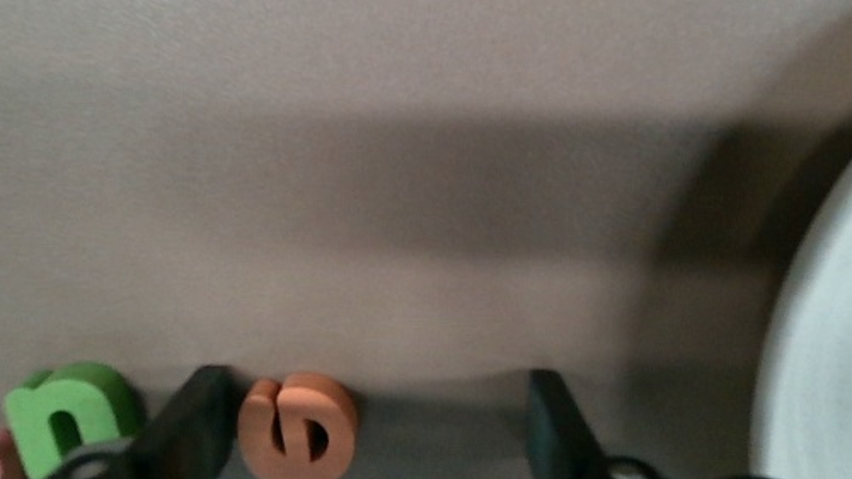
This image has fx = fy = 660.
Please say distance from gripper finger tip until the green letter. Around 69 mm
